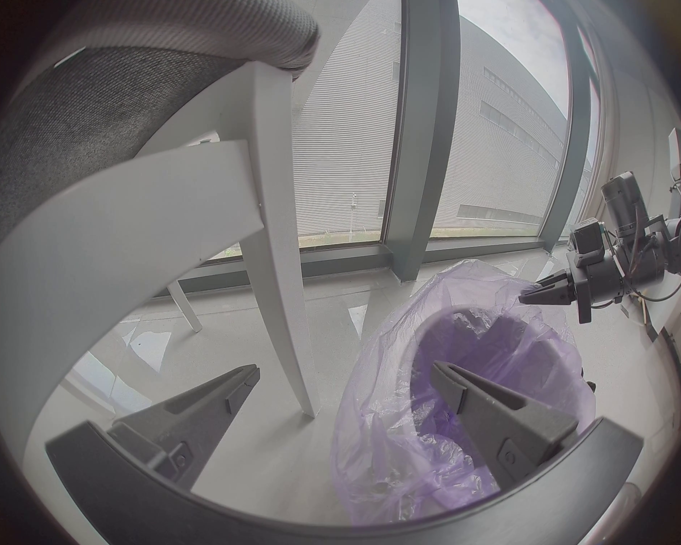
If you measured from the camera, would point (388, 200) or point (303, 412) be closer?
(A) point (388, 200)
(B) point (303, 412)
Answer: (B)
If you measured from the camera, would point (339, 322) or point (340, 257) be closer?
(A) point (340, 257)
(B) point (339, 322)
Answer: (B)
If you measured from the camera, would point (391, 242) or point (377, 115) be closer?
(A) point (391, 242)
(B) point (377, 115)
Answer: (B)
